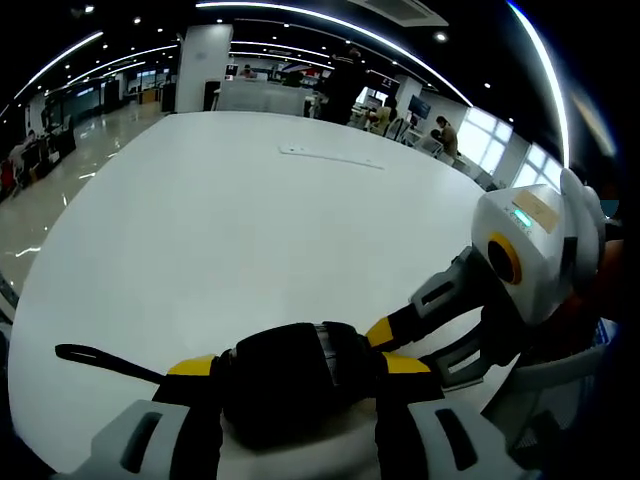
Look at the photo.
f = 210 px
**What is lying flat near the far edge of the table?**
A slim white strip

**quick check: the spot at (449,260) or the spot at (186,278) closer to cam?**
The spot at (186,278)

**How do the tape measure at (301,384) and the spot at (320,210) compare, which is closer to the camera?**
The tape measure at (301,384)

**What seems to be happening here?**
Two grippers seem to be handling a black object with a strap above a white table.

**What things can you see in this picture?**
There are grey and black grippers with yellow tips, a black object with a strap, a white table, a slim white strip, and people in an office.

